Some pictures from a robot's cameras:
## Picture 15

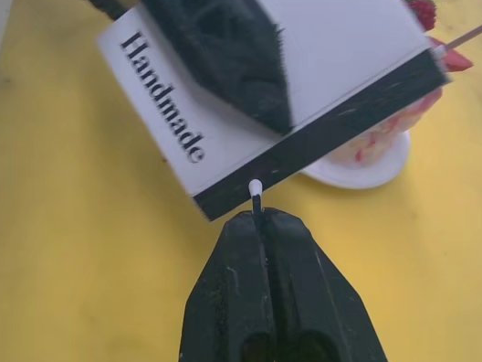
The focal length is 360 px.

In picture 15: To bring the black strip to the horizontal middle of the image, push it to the left.
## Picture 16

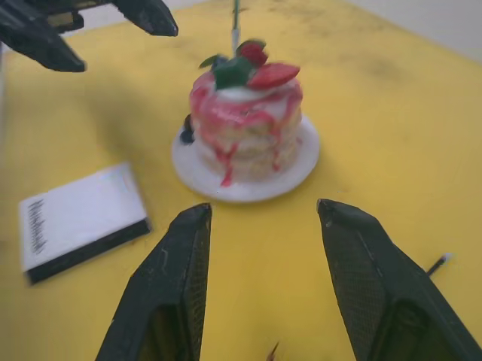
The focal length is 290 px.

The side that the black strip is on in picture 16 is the left.
